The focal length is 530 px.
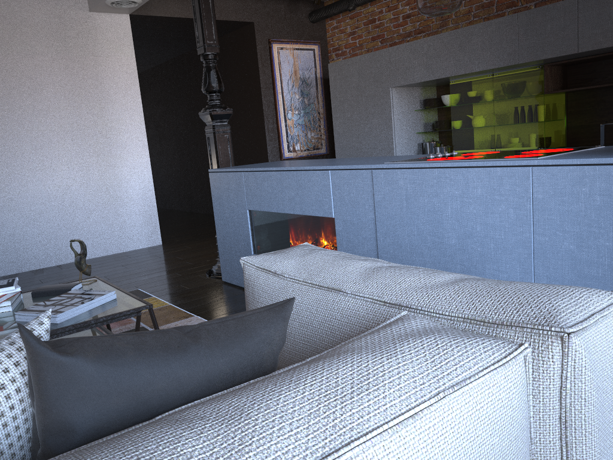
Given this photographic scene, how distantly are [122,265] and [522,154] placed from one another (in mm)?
3834

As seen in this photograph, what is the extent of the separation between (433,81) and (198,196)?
448cm

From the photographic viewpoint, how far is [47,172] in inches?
201

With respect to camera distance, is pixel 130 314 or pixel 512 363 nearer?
pixel 512 363

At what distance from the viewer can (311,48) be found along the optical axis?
268 inches

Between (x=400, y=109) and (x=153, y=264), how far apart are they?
114 inches

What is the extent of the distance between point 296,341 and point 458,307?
1.46ft

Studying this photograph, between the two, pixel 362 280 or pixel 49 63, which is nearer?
pixel 362 280

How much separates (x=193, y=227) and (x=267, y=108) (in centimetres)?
181

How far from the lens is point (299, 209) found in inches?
118

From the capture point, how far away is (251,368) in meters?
0.87

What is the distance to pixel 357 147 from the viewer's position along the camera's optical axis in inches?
232

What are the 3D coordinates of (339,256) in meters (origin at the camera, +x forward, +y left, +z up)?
(1.47, -0.09, -0.06)

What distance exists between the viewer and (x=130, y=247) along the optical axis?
5.66m

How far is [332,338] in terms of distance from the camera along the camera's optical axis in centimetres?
120

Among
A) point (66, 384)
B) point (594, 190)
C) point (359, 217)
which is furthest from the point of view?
point (359, 217)

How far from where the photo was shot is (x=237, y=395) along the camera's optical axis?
2.35 ft

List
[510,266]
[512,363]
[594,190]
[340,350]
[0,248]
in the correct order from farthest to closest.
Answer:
[0,248]
[510,266]
[594,190]
[340,350]
[512,363]

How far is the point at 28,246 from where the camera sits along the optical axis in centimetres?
506

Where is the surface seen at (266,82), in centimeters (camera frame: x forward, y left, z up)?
(649, 49, 184)

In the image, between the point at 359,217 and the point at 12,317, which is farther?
the point at 359,217

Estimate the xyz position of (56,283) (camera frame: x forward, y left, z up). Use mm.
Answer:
(4458, 2099, -416)

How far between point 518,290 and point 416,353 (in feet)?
1.08
